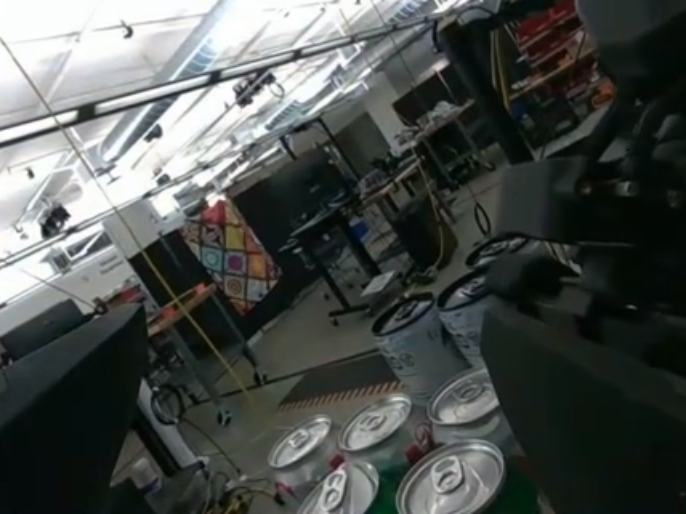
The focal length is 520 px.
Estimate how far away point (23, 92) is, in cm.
371.1
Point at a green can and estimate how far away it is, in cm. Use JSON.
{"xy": [462, 485], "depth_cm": 22.2}
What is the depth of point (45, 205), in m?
4.664
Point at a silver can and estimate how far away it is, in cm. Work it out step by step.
Pixel: (305, 457)
Edges: (276, 483), (335, 426)
Apparent size = sqrt((335 - 276)^2 + (483 - 426)^2) = 82 px
Actual size ≈ 5.5 cm
Distance from the camera = focal length * actual size / apparent size = 520 * 5.5 / 82 = 34.9 cm
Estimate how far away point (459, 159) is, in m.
5.148
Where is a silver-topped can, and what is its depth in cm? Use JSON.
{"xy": [465, 413], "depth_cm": 27.6}
